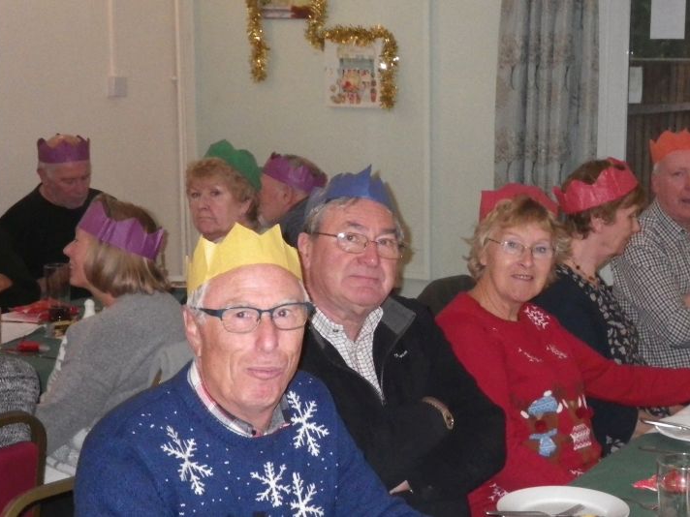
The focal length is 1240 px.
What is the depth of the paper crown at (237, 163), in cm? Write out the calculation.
Opposite edges: (206, 149), (260, 185)
Physical size ≈ 18.2 cm
Size in the image = √((260 − 206)² + (185 − 149)²) = 65 px
Distance = focal length × physical size ÷ size in the image = 1240 × 18.2 ÷ 65 = 347.2 cm
